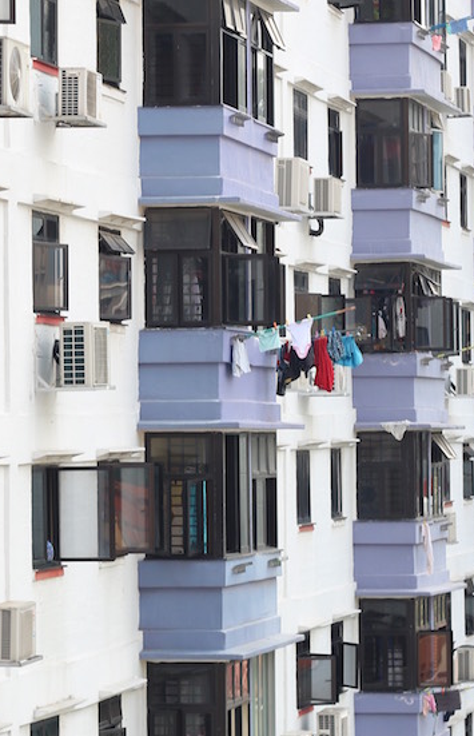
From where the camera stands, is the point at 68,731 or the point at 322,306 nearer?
the point at 68,731

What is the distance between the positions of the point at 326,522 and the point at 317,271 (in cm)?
329

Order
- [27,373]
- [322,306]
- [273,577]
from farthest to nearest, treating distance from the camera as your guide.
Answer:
[322,306] > [273,577] > [27,373]

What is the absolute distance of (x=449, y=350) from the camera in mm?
39501

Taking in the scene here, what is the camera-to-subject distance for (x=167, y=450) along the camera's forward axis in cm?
2775

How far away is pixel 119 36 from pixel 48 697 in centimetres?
680

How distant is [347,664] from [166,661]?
27.9 ft

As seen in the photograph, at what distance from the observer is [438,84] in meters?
39.4

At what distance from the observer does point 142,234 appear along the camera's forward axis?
2765cm

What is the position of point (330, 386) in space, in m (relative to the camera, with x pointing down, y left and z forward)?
(0.21, -1.06, 30.63)

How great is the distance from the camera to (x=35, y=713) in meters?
23.7

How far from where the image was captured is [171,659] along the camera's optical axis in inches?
1071

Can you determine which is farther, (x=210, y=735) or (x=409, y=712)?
(x=409, y=712)

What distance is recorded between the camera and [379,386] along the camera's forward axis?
37740 millimetres

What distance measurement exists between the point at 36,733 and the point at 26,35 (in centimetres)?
622

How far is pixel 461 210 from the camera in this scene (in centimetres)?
4528

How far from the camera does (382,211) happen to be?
124ft

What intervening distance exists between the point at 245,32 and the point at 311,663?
8.82 m

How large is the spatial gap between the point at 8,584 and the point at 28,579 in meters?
0.52

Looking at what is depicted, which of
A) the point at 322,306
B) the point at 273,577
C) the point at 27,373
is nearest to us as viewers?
the point at 27,373

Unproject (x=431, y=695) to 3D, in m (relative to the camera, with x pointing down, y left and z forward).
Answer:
(4.60, -2.74, 38.37)

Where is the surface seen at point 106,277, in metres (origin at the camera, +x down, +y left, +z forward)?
(-0.89, 1.28, 26.43)
